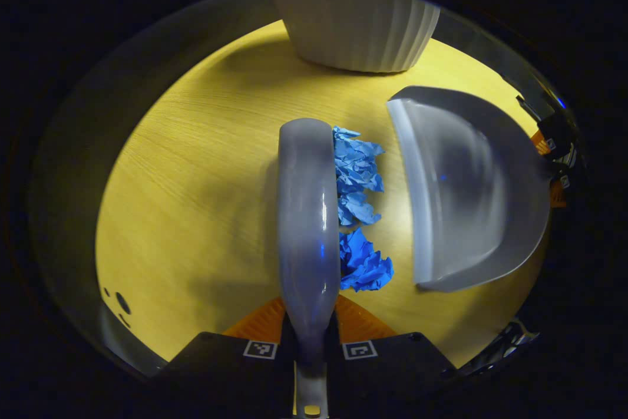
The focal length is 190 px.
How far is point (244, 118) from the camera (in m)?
0.166
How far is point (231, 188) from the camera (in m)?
0.161
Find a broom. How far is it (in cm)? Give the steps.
Pixel: (307, 218)
Edges: (279, 269), (339, 268)
Apparent size = sqrt((339 - 279)**2 + (269 - 268)**2) = 60 px
Physical size ~ 3.6 cm
Distance = focal length * physical size / apparent size = 190 * 3.6 / 60 = 11.4 cm
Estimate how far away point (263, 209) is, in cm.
15.9
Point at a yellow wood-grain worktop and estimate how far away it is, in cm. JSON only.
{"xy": [199, 190], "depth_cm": 16.2}
